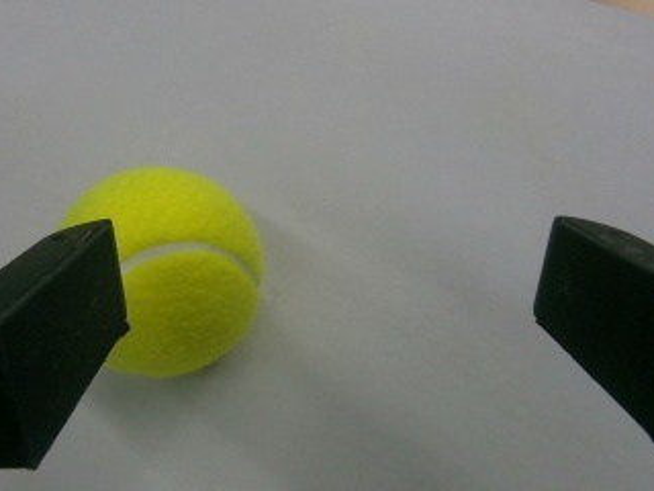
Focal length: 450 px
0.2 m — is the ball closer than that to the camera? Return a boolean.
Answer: True
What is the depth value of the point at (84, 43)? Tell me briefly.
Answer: Looks like 0.274 m.
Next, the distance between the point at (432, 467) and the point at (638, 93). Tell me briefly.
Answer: Estimated: 0.239 m.
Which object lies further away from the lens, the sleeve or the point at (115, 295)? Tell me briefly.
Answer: I'd need a view that shows the sleeve, and this one doesn't.
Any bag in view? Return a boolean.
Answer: False
